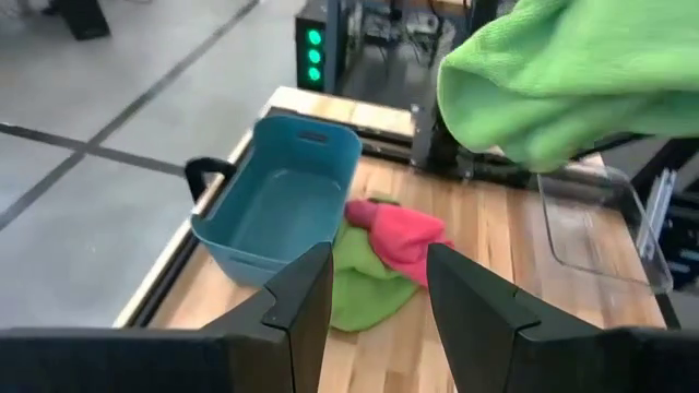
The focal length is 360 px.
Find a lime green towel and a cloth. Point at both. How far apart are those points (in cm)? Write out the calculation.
Lime green towel: at (372, 289), depth ≈ 51.1 cm
Cloth: at (404, 229), depth ≈ 54.5 cm
Offset across the image ≈ 9.8 cm
Depth offset = 54.5 − 51.1 = 3.4 cm
Distance = √(offset across the image² + depth offset²) = √(9.8² + 3.4²) = 10.4 cm
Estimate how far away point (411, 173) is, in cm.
71.2
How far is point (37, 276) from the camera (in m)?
1.369
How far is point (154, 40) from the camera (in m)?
2.757
